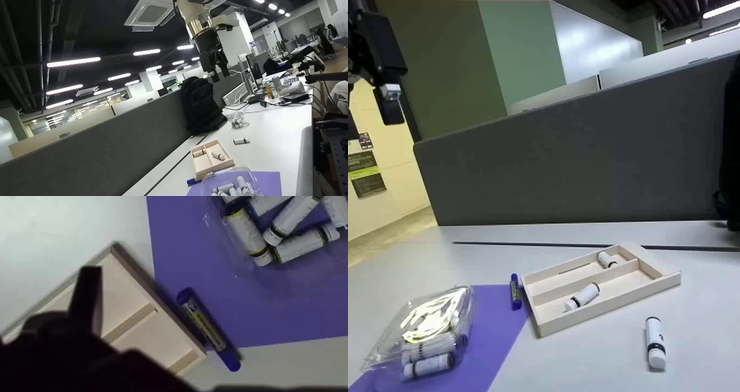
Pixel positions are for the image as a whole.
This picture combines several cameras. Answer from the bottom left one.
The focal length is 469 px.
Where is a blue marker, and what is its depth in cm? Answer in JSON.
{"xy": [208, 328], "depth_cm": 58.0}
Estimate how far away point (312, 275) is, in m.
0.57
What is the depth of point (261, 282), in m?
0.58
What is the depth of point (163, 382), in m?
0.09
